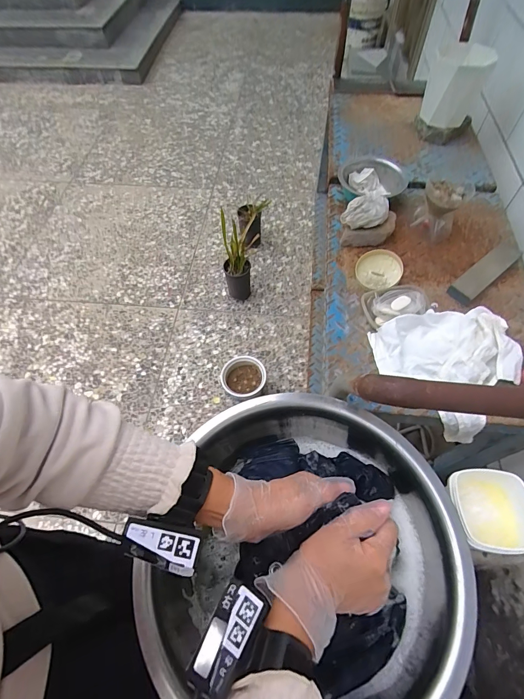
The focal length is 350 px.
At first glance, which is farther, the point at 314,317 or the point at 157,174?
the point at 157,174

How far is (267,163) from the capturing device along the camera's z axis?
2.333 meters

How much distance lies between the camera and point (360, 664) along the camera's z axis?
0.375 m

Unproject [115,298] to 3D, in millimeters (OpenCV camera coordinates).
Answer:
(-695, -244, 1664)

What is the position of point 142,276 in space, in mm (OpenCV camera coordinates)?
(-600, -367, 1752)

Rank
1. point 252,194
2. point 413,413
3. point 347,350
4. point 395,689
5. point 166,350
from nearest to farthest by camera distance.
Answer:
point 395,689 < point 413,413 < point 347,350 < point 166,350 < point 252,194

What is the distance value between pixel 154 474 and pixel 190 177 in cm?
225.2

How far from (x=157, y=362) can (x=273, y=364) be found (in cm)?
49.8

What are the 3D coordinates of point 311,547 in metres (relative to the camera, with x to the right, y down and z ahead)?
(0.046, 0.185, 0.326)

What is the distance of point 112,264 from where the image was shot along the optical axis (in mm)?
1802

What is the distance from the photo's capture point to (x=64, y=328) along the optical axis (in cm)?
158.7

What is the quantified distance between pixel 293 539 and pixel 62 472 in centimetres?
21.9

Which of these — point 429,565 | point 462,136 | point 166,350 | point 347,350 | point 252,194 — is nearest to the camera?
point 429,565

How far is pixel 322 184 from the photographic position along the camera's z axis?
5.403 feet

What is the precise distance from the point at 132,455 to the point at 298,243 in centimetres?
172.4

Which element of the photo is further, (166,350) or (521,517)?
(166,350)

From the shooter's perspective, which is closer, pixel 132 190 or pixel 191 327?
pixel 191 327

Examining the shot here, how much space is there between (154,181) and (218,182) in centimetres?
39.6

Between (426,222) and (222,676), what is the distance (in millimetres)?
889

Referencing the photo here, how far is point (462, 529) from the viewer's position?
423 mm

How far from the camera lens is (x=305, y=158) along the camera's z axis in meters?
2.304

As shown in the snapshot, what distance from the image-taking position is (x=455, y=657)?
1.162 ft

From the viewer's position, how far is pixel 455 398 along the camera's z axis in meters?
0.356
